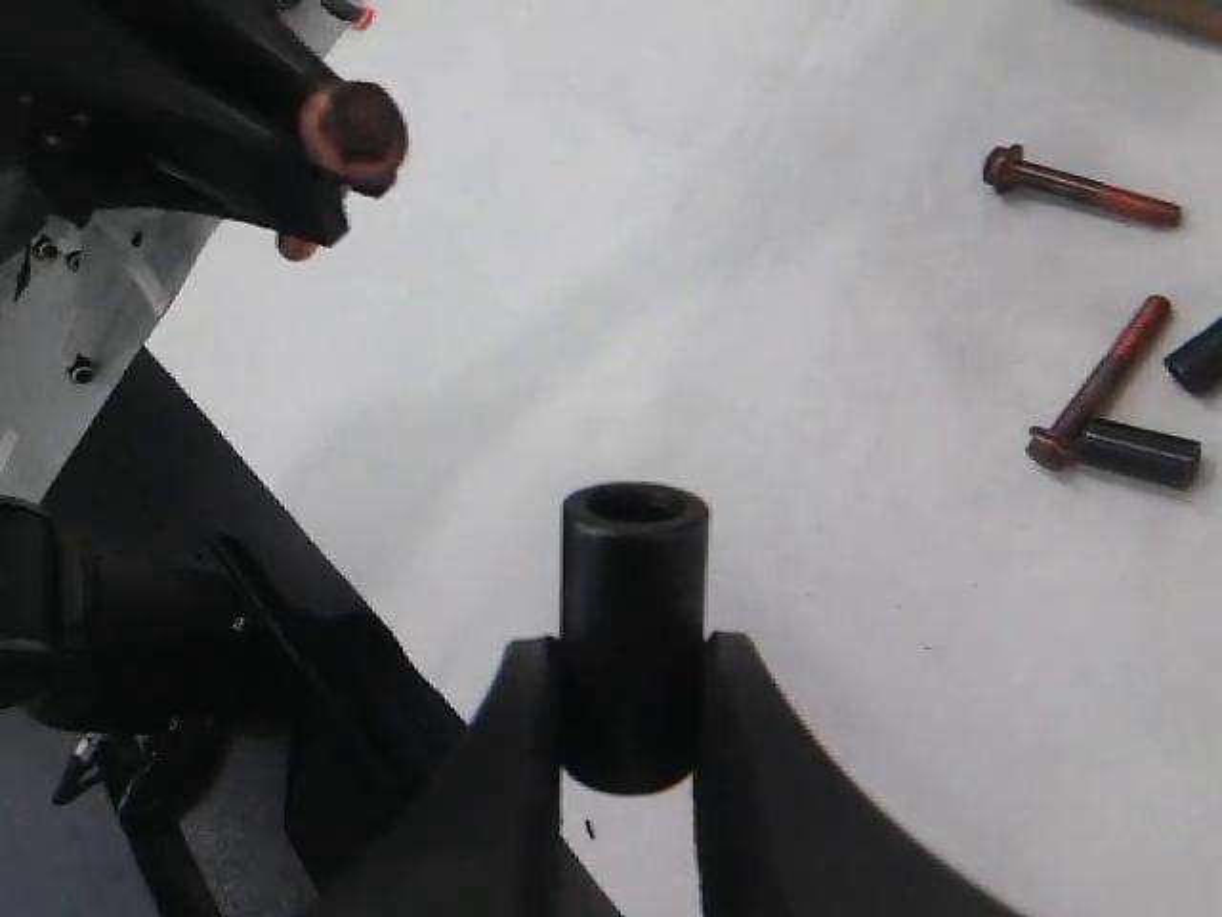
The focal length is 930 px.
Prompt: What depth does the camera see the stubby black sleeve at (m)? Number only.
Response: 0.106

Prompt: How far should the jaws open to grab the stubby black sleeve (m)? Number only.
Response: 0.017

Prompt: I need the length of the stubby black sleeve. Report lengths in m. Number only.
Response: 0.038

